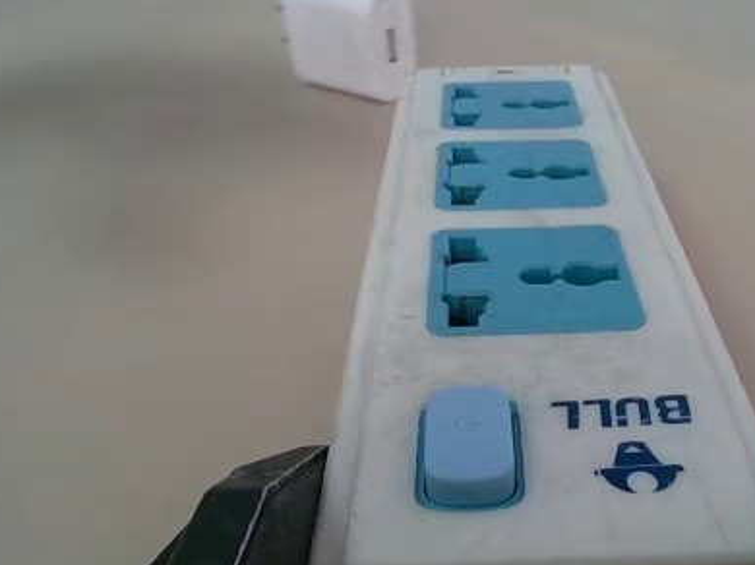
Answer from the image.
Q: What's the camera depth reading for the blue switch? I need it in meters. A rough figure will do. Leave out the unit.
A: 0.08
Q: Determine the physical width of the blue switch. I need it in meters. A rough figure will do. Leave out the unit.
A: 0.01
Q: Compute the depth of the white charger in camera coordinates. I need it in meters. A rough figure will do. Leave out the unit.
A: 0.25
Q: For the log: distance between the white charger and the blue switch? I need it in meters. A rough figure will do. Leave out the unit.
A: 0.22
